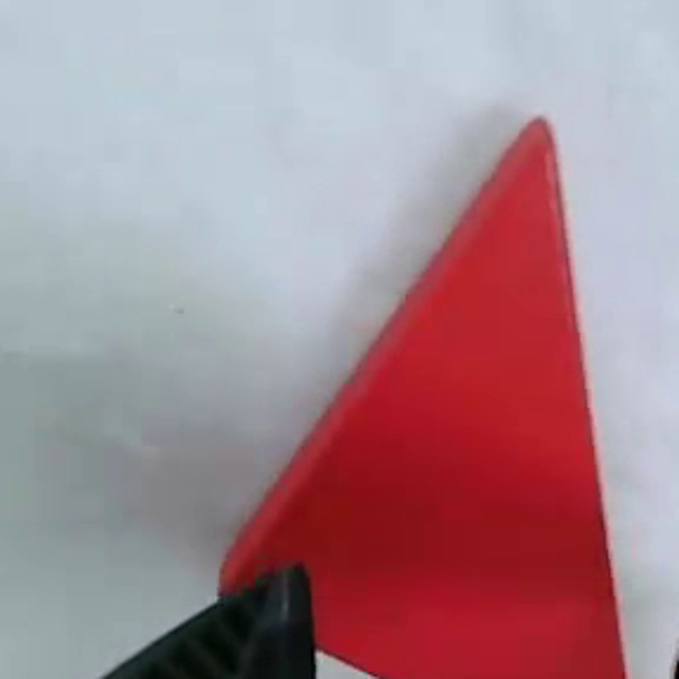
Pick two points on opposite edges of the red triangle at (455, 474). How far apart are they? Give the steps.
Physical size ≈ 4.0 cm
Edge pixels: (262, 501), (594, 456)
Apparent size = √((594 - 262)² + (501 - 456)²) = 335 px
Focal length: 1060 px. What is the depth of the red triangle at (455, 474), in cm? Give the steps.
Distance from the camera = focal length · physical size / apparent size = 1060 · 4.0 / 335 = 12.7 cm
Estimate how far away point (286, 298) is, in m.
0.121
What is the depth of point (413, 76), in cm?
10.8
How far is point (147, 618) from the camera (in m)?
0.147
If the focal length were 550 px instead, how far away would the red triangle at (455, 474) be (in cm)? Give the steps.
Distance from the camera = focal length · physical size / apparent size = 550 · 4.0 / 335 = 6.6 cm
